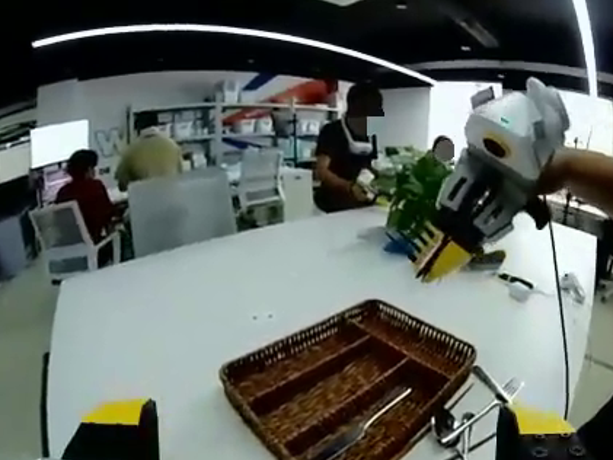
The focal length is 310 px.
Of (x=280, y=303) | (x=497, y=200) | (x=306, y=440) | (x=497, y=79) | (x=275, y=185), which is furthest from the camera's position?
(x=497, y=79)

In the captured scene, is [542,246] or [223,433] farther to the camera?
[542,246]

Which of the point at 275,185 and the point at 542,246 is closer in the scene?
the point at 542,246

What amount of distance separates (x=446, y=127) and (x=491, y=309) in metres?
4.76

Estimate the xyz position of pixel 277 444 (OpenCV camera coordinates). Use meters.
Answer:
(-0.038, 0.241, 0.287)

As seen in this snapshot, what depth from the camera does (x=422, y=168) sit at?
86.6 centimetres

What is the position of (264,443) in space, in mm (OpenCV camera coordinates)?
(-59, 268, 321)

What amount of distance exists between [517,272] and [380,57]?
480.0 centimetres

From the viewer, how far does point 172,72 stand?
388.7 centimetres

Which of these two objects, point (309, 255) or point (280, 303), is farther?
point (309, 255)

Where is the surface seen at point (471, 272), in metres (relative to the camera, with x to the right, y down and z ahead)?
(0.472, 0.118, 0.792)

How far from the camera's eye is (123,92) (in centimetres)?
358.7

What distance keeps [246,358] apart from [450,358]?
342 millimetres

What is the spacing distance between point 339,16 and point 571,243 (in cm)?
367.7

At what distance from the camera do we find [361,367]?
45.9 centimetres

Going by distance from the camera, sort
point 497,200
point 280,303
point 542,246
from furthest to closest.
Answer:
point 542,246 → point 280,303 → point 497,200

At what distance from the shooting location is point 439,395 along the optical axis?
0.35 meters

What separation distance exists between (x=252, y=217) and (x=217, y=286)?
1.92m

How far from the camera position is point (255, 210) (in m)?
2.60

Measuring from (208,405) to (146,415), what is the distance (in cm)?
36.1

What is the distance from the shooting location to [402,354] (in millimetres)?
442

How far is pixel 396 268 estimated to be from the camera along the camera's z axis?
0.81m

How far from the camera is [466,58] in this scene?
3902mm
